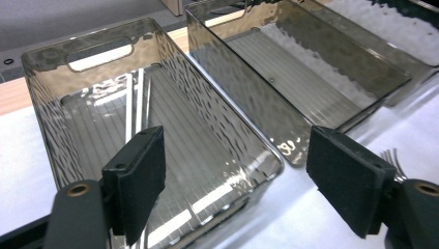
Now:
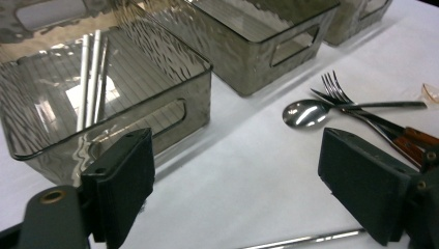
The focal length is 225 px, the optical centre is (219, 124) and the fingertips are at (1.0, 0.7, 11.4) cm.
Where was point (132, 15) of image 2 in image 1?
[180, 63]
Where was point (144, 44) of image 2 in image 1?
[191, 94]
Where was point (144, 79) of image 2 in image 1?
[189, 133]
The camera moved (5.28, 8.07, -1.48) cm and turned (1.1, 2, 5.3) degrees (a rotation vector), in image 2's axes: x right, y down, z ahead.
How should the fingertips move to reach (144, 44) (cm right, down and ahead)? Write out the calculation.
In image 1: (191, 94)
Lens distortion: small
With the camera's turn undone = (191, 94) rotated by (-1.1, -2, -5.3) degrees = (181, 101)
Shift in y = 101 − 44 = 57 px
Pixels from centre = 101 − 124 = -23 px
Depth = (focal length × move down − pixels from centre × move ahead) / shift = (225 × 8.07 − (-23) × (-1.48)) / 57 = (1815.75 − 34.04) / 57 = 1781.71 / 57 = 31.3 cm
Right of the camera = (x − centre x) × depth / focal length = (144 − 219) × 31.3 / 225 = -10.4 cm
Down from the camera = (y − centre y) × depth / focal length = (44 − 124) × 31.3 / 225 = -11.1 cm
Offset = (right, down, depth) − fingertips = (-10.4, -11.1, 31.3) − (1.0, 0.7, 11.4) = (-11.4, -11.8, 19.9) cm
Would closing now pinch that exact spot? no
